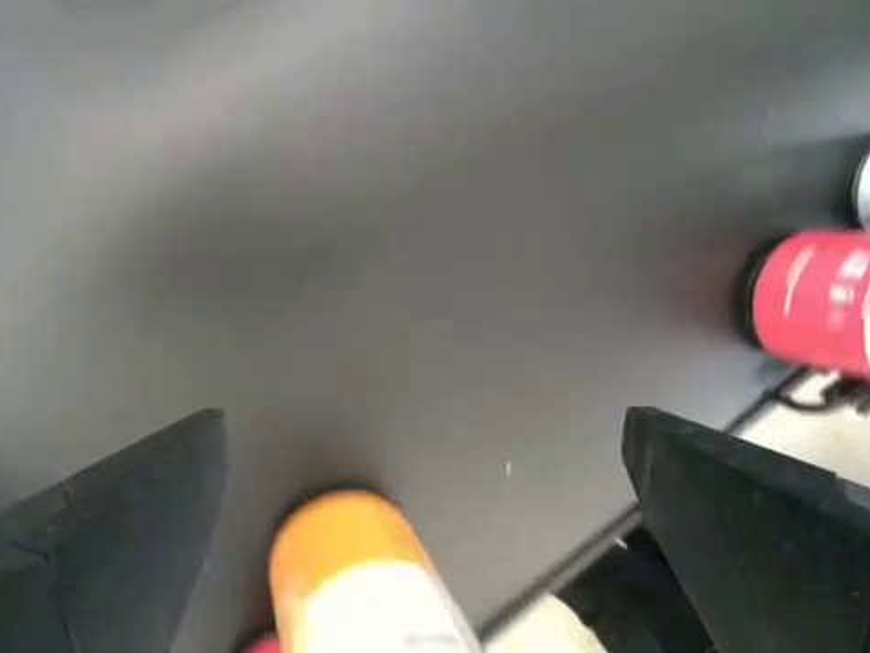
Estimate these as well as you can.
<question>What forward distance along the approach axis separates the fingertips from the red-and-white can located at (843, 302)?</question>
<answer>For the fingertips to be even with the red-and-white can located at (843, 302), the arm must advance 14.5 cm.</answer>
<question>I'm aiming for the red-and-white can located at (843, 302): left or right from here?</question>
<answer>To line up with the red-and-white can located at (843, 302), the gripper must shift right.</answer>
